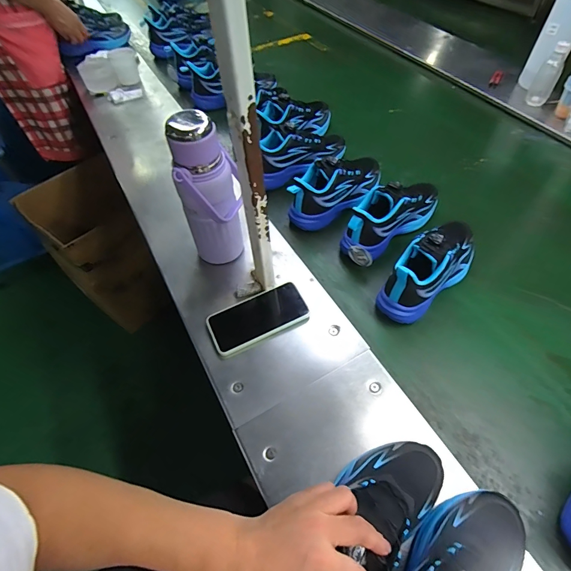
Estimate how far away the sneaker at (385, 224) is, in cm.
68.8
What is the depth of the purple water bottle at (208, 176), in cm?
57.2
